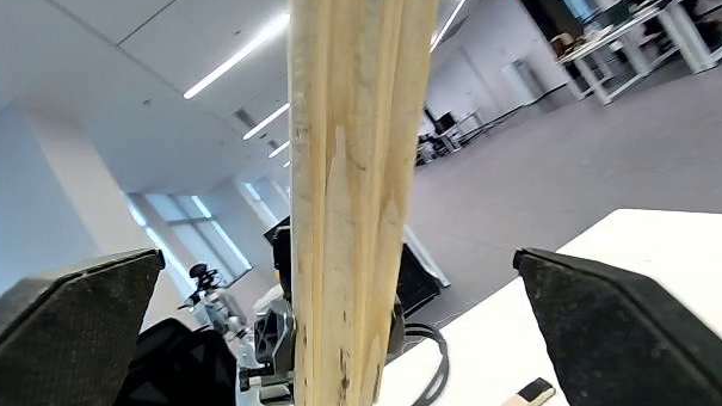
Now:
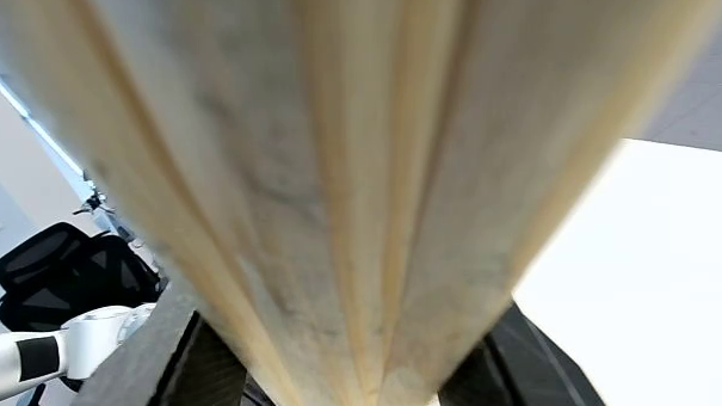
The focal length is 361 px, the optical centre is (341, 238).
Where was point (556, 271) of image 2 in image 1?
out of view
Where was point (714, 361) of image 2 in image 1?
out of view
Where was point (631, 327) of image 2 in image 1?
out of view
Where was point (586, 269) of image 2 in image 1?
out of view
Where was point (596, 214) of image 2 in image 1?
out of view
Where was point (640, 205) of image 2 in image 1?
out of view
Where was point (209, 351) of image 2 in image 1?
on the gripper
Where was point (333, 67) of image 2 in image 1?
out of view
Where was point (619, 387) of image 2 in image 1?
out of view
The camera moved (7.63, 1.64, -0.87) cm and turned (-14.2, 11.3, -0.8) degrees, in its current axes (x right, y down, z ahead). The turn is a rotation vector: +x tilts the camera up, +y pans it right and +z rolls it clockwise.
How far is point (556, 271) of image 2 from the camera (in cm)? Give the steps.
In image 1: out of view, so can't triangulate
Depth ≈ 35.9 cm
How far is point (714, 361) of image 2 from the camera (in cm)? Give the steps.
In image 1: out of view, so can't triangulate
Depth ≈ 23.4 cm
